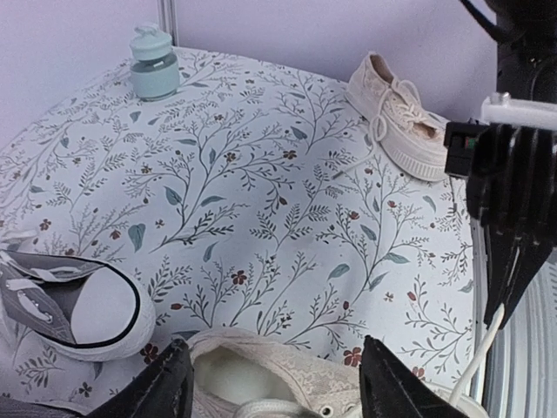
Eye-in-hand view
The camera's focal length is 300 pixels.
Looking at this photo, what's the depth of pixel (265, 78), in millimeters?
Maybe 511 millimeters.
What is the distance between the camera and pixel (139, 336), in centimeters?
It's 19 centimeters away.
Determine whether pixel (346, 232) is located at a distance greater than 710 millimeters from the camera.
No.
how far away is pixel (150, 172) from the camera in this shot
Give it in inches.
The depth is 13 inches.
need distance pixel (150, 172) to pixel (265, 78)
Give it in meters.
Straight line: 0.29 meters.
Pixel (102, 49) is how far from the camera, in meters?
0.48 meters.
